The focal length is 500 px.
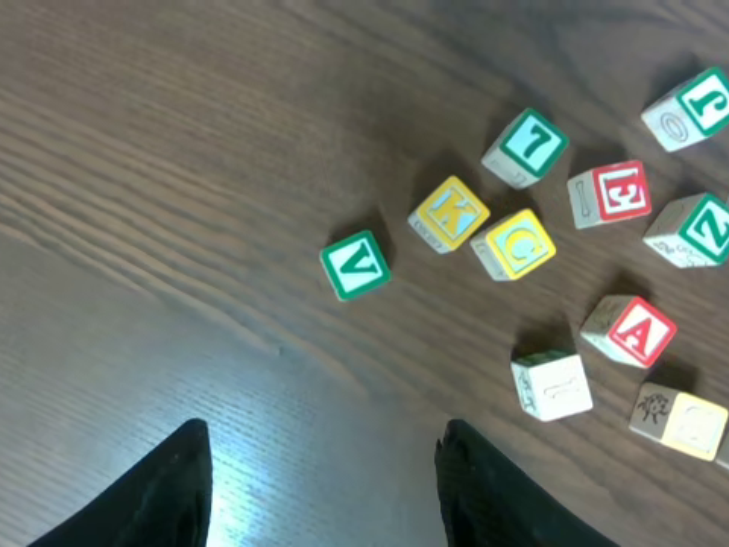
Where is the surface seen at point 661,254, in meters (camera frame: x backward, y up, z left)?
(-0.314, 0.011, -0.179)

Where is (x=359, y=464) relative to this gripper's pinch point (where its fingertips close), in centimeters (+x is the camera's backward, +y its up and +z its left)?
(-19.9, -8.0, -0.6)

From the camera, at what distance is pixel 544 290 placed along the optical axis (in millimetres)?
308

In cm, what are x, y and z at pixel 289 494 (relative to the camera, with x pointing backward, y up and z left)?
(-28.9, -13.1, 4.5)

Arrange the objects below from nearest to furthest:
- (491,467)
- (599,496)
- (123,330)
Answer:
(491,467) < (123,330) < (599,496)

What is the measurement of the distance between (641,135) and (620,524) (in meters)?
0.24

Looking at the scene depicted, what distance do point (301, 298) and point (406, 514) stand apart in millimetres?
143

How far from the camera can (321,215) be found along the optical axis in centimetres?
29.7

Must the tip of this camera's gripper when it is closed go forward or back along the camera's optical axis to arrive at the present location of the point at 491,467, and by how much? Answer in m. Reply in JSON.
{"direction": "back", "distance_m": 0.020}

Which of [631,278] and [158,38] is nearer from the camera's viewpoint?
[158,38]

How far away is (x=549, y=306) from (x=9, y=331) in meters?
0.33

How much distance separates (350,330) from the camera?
11.67 inches

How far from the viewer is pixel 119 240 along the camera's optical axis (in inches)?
11.23

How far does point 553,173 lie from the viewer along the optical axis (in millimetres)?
311

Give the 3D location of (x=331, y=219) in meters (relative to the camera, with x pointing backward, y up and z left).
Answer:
(-0.298, 0.032, 0.020)

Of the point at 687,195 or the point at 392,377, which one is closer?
the point at 392,377

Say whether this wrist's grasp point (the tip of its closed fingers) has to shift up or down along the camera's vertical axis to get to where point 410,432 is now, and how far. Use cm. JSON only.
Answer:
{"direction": "down", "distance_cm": 6.1}

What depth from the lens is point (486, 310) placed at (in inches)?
11.99

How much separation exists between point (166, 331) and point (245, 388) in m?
0.06

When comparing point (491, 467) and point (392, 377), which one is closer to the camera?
point (491, 467)

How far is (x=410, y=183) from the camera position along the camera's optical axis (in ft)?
0.99

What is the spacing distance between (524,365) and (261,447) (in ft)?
0.52

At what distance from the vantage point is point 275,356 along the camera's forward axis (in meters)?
0.29

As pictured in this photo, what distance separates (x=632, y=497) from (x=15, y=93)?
448 millimetres

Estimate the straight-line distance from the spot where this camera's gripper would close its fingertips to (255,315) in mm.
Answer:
205

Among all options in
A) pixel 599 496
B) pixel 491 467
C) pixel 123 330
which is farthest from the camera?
pixel 599 496

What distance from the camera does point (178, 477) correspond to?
0.07m
